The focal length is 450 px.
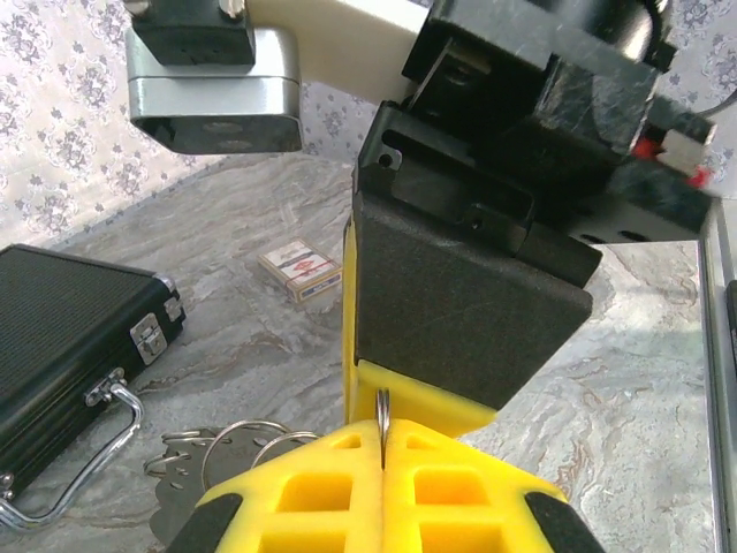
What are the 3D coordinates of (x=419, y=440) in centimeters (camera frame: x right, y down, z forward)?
(0.8, 2.9, 8.1)

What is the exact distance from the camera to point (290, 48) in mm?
105

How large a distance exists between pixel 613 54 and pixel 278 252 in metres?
0.455

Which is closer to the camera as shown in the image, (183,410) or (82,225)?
(183,410)

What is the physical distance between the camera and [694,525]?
0.272 m

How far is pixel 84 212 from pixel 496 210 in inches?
26.35

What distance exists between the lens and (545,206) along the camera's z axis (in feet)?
0.348

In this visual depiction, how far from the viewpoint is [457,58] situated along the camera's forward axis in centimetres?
8.0

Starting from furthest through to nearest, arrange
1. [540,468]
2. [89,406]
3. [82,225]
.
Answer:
[82,225] > [89,406] > [540,468]

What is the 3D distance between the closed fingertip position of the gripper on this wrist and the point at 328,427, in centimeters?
26.2

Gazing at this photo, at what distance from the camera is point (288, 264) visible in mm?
487

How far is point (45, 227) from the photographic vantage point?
1.882ft

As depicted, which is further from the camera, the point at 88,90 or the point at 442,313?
the point at 88,90

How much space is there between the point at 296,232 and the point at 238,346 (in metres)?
0.206

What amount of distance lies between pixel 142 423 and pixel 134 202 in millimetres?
434

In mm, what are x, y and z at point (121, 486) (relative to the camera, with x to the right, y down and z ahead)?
(-174, 145, 308)

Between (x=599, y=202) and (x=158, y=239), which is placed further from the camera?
(x=158, y=239)

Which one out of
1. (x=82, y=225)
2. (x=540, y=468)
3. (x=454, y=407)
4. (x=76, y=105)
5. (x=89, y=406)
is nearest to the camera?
(x=454, y=407)

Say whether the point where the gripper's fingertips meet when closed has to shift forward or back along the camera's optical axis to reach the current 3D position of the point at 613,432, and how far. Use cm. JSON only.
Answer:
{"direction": "forward", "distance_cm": 23.2}

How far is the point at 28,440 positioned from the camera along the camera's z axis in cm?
29.7

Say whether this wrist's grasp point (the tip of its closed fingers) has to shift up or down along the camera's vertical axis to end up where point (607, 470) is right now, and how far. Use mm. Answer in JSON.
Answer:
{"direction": "down", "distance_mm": 96}

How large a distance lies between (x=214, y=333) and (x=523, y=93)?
0.401m

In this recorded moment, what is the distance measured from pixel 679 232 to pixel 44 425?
1.235 ft

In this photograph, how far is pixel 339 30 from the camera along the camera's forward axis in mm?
102

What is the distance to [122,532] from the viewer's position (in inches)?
11.15

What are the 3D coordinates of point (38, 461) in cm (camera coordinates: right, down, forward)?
(-23.2, 12.7, 30.9)

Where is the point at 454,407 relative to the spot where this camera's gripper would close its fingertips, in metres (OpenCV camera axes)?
(0.016, -0.006, 0.006)
